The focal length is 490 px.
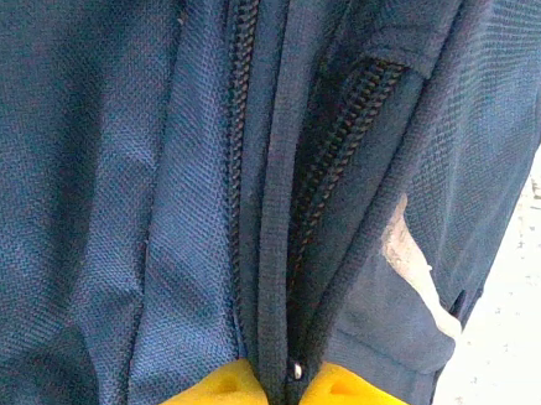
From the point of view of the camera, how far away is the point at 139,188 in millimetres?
117

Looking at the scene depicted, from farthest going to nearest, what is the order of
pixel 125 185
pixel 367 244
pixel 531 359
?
pixel 531 359 > pixel 125 185 > pixel 367 244

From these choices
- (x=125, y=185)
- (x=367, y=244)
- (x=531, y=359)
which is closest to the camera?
(x=367, y=244)

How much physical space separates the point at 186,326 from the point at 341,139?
0.161 feet

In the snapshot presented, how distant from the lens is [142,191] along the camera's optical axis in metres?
0.12

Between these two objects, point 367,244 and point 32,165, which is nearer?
point 367,244

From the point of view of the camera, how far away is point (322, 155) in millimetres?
87

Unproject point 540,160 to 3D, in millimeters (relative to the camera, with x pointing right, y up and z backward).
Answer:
(394, 61, -703)

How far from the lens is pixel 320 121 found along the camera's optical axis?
0.09m

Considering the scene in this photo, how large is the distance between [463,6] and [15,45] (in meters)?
0.10

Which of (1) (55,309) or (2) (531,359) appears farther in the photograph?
(2) (531,359)

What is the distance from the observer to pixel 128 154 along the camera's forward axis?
0.390 feet

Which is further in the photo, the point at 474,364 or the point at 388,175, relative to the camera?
the point at 474,364

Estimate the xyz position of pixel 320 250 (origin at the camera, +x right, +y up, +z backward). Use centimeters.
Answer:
(0.9, -0.8, -8.5)

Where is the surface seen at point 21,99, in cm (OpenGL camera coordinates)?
(-6.1, 2.5, -12.0)

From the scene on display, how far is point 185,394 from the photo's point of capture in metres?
0.08

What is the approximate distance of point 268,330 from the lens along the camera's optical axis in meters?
0.08

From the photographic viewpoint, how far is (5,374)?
120mm

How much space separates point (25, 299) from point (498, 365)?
0.75 metres

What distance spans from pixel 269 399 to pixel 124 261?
5.7 cm

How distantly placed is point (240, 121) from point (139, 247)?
0.05m

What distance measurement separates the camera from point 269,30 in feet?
0.27

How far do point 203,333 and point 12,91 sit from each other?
0.251 feet
